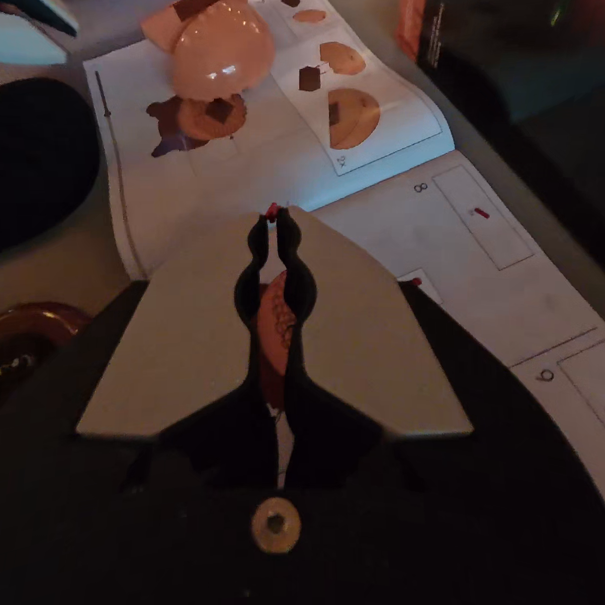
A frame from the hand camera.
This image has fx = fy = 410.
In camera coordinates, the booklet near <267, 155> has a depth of 20.5 centimetres.
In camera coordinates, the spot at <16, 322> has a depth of 16.8 centimetres.
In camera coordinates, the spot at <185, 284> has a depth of 9.1 centimetres.
